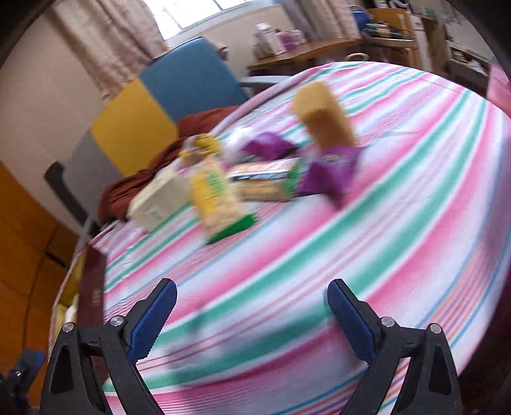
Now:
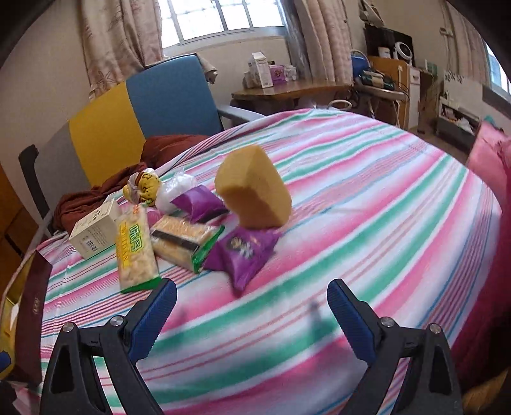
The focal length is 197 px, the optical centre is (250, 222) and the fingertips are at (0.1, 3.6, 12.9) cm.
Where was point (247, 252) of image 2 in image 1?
[346, 161]
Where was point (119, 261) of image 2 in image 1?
[200, 213]
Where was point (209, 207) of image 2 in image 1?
[280, 147]
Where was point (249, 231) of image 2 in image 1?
[335, 150]
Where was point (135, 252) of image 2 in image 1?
[217, 196]
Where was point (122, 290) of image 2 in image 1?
[207, 241]
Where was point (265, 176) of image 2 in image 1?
[334, 105]
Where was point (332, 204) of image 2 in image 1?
[388, 130]
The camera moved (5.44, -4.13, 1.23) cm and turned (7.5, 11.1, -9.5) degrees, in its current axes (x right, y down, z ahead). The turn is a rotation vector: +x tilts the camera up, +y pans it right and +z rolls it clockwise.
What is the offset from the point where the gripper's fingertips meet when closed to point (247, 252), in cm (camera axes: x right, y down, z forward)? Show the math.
Match in image 1: (346, 161)
Lens distortion: too large to triangulate
Estimated depth ≈ 15.0 cm
Right of the camera = (x - centre x) × depth / focal length = (247 - 250) × 15.0 / 197 = -0.2 cm
Down from the camera = (y - centre y) × depth / focal length = (252 - 222) × 15.0 / 197 = 2.3 cm
Offset = (right, down, depth) - fingertips = (-0.2, 2.3, 15.0) - (0.1, 3.6, 12.9) = (-0.3, -1.3, 2.1) cm
If I closed now, would that point be between the fingertips? no
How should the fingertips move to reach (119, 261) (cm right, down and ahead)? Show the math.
Match in image 1: (200, 213)
Lens distortion: too large to triangulate
Estimated depth ≈ 18.2 cm
Right of the camera ≈ -14.8 cm
Down from the camera ≈ 4.4 cm
Offset = (right, down, depth) - fingertips = (-14.8, 4.4, 18.2) - (0.1, 3.6, 12.9) = (-14.9, 0.8, 5.3) cm
If I closed now, would that point be between the fingertips? no
